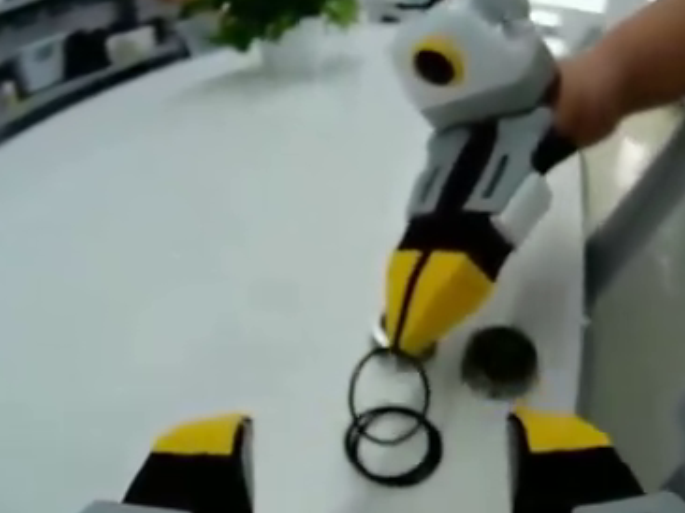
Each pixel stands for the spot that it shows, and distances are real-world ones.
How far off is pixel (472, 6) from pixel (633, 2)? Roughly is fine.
Pixel (633, 2) and pixel (472, 6) are 4.52 m apart.
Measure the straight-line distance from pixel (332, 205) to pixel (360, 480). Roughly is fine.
The straight-line distance between pixel (332, 205) and pixel (360, 480) is 0.25 m.
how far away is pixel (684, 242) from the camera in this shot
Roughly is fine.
The distance between the lens and pixel (684, 242) is 0.21 m.
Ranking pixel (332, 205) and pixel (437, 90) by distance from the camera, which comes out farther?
When pixel (332, 205) and pixel (437, 90) are compared by camera distance, the farther is pixel (332, 205).
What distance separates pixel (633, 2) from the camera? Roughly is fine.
The z-distance from the camera to pixel (633, 2) is 2.63 m.
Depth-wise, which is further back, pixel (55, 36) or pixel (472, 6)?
Of pixel (55, 36) and pixel (472, 6), the more remote from the camera is pixel (55, 36).
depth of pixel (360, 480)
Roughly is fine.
From where the picture was taken, pixel (360, 480) is about 0.17 m away.
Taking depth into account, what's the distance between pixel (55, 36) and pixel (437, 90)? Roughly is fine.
The actual distance between pixel (55, 36) and pixel (437, 90) is close to 2.31 m.
